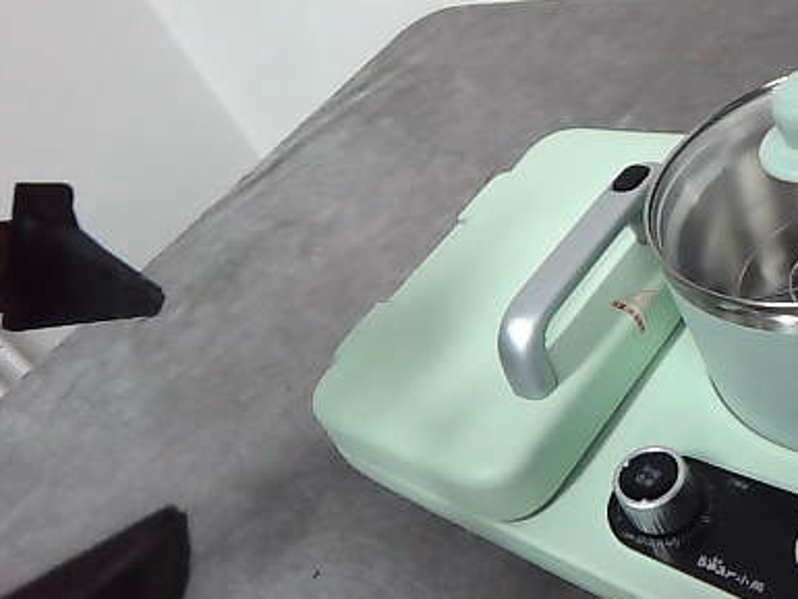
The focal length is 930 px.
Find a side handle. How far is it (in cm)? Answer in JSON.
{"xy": [523, 353], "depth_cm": 43.1}
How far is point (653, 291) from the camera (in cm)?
47.0
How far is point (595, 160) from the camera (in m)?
0.571
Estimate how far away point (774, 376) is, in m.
0.371
